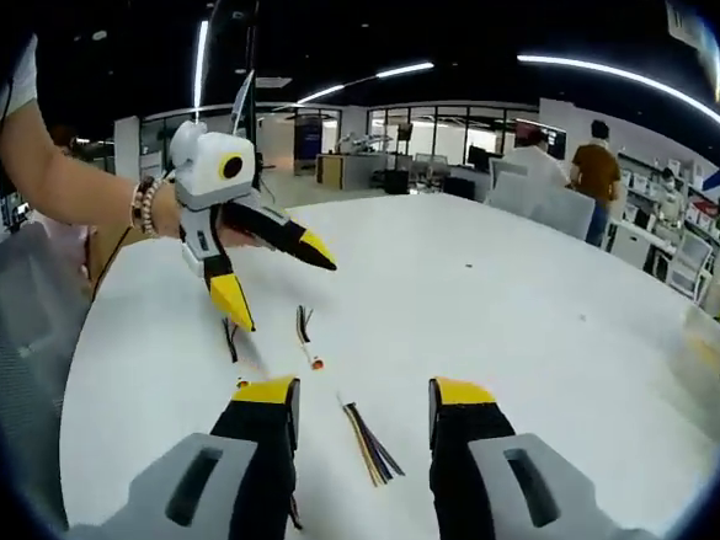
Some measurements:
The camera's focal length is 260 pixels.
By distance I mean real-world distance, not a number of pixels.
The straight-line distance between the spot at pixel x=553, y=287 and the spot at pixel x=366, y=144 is 5529 millimeters.
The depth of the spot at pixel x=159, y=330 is 223 millimeters.
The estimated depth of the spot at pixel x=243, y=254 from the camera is 415 millimeters.
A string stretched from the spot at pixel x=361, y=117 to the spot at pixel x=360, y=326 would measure 6227 millimeters.
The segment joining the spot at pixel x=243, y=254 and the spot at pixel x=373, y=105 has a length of 6298 millimeters.
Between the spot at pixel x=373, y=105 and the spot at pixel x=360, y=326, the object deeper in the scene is the spot at pixel x=373, y=105.
